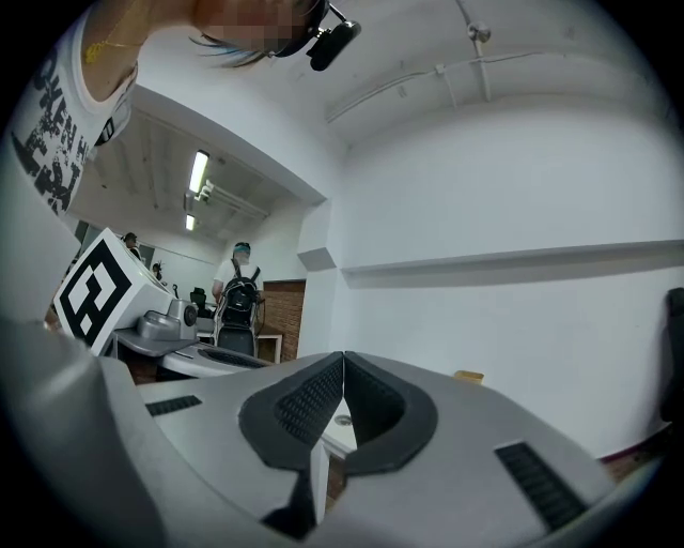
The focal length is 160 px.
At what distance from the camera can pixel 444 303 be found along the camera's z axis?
0.973m

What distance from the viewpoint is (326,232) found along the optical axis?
4.515 ft

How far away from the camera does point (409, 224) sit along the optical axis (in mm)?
1104

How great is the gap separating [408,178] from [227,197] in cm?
325.3

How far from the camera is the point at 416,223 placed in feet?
3.523

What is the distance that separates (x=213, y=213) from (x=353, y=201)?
4270 mm

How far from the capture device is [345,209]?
5.176 feet

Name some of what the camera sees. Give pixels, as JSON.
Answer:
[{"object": "backpack", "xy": [237, 311]}]

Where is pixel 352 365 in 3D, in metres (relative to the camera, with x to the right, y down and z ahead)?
(0.005, 0.062, 0.098)

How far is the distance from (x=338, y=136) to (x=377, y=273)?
6.037 ft

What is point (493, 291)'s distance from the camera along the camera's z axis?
0.786 metres

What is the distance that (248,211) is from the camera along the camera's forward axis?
3155 millimetres

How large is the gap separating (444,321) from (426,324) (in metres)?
0.118

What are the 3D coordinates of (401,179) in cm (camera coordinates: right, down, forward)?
(49.4, -79.8, 124.3)

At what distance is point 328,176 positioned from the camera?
1546 mm

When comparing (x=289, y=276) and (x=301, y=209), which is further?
(x=301, y=209)

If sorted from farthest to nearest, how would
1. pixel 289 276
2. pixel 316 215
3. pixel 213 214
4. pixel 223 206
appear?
pixel 213 214 > pixel 223 206 > pixel 289 276 > pixel 316 215

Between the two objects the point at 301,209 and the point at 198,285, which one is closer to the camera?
the point at 301,209
